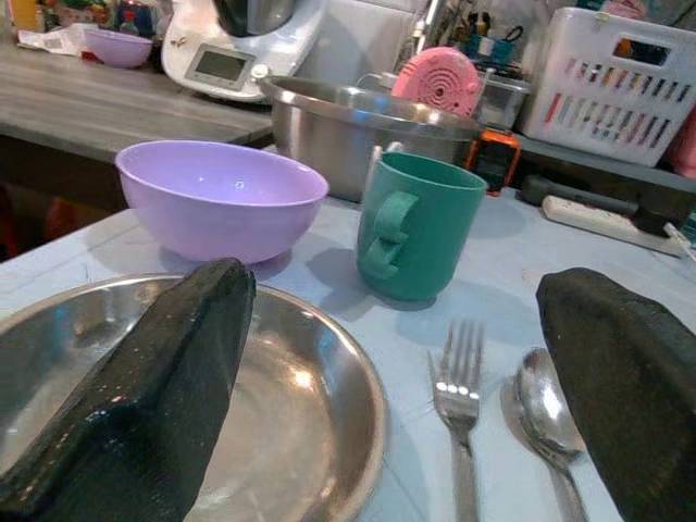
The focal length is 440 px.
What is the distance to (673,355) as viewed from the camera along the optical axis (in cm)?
6.4

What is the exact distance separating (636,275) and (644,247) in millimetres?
122

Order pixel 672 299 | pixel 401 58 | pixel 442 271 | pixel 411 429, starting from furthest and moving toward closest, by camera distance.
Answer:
pixel 401 58
pixel 672 299
pixel 442 271
pixel 411 429

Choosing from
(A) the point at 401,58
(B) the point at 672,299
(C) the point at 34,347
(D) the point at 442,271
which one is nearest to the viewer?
(C) the point at 34,347

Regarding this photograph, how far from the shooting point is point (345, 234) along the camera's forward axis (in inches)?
16.07

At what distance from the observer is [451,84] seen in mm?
669

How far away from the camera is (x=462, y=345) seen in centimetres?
27.8

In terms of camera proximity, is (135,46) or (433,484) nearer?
(433,484)

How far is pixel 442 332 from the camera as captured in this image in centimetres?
30.1

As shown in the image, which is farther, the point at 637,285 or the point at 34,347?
the point at 637,285

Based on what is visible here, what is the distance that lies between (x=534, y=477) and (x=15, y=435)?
215 mm

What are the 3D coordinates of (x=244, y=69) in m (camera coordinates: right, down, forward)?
(-0.198, -0.350, 0.821)

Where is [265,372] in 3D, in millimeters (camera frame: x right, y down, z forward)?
(-41, 57, 215)

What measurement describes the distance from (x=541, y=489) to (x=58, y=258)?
30.1 cm

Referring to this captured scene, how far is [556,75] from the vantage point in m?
0.655

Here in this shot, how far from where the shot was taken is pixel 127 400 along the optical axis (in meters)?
0.056

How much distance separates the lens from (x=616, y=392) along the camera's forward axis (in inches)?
2.89

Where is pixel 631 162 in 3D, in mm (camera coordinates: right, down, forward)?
(436, -145, 682)

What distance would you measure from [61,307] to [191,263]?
0.110 m

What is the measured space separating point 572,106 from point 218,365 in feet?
2.398

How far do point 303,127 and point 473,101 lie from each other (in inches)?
13.45

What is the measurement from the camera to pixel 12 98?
580mm

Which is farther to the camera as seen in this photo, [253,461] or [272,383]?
[272,383]
